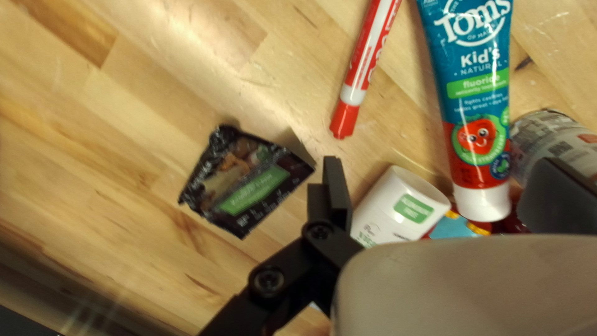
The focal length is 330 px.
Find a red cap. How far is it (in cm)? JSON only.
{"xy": [347, 111], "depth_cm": 23.0}
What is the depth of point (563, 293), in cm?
6.5
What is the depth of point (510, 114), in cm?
23.9
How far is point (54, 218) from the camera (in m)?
0.330
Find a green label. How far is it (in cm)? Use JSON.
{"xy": [256, 190], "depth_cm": 27.6}
